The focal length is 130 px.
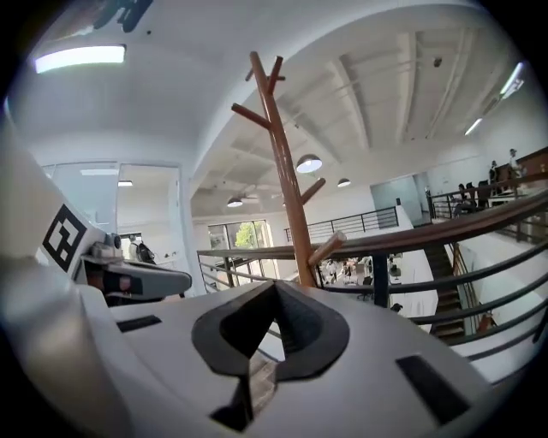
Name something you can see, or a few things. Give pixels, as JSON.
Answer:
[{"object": "low peg", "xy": [327, 249]}]

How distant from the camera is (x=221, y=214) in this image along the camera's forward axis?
6.420 meters

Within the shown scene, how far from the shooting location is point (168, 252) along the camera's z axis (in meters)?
3.605

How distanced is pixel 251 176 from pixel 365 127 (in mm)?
5556

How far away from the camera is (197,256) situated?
2.047 metres

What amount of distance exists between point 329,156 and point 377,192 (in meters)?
3.242

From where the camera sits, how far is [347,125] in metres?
3.824

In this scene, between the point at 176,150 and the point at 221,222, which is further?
the point at 221,222

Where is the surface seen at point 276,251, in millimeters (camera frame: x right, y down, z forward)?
(8, 210, 818)

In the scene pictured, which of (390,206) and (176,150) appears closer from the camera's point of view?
(176,150)

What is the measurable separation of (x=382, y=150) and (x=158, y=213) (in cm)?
1057.7

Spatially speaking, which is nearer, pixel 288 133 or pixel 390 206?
pixel 288 133

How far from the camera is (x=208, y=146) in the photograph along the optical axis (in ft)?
5.195

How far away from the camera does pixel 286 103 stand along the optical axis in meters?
2.716

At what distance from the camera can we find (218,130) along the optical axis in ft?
4.471

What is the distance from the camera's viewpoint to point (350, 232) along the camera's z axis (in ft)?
22.610

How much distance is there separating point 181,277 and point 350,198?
26.416 feet

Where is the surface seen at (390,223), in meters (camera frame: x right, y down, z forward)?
(5.968, 0.229, 5.372)
